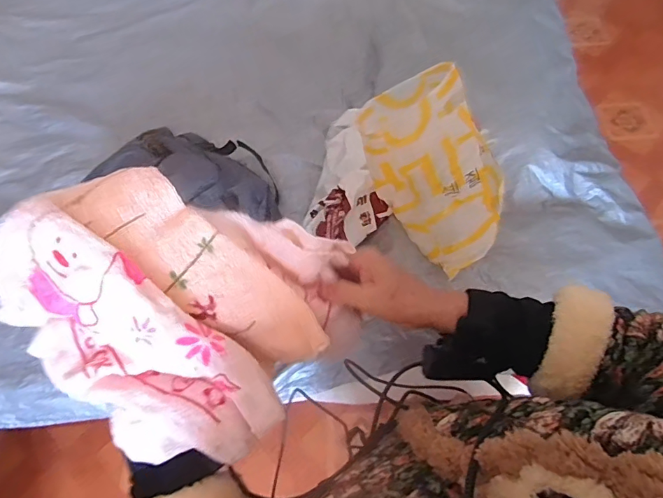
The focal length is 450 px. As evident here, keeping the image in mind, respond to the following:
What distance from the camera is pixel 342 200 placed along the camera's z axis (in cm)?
81.7

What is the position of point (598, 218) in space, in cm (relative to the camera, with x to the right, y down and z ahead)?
(56.1, -6.5, 91.7)

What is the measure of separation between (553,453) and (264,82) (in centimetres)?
115.1

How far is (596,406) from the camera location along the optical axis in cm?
28.3

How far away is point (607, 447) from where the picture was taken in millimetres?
251

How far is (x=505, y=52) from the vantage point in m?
1.033

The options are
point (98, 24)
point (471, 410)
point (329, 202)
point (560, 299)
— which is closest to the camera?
point (471, 410)

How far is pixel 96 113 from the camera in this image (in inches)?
45.50

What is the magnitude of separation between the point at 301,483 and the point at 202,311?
1013mm

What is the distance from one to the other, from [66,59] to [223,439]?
4.135 ft

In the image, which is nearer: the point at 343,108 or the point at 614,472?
the point at 614,472

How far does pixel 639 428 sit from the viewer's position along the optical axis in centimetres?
24.6

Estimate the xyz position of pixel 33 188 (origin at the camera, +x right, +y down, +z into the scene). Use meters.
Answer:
(-0.672, -0.138, 1.045)

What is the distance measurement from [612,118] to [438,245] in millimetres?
1573

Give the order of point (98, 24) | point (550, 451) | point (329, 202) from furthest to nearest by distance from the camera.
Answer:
point (98, 24) → point (329, 202) → point (550, 451)

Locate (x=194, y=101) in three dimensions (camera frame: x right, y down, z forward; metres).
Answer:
(-0.356, -0.386, 1.182)

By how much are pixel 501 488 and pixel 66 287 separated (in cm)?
33.5

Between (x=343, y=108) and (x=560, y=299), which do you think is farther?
(x=343, y=108)

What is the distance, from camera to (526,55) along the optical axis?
1.049 m

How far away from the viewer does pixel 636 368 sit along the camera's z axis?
36.1 cm

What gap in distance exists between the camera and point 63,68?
123.9 cm

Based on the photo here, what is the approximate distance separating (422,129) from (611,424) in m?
0.503

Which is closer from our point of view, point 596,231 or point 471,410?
point 471,410
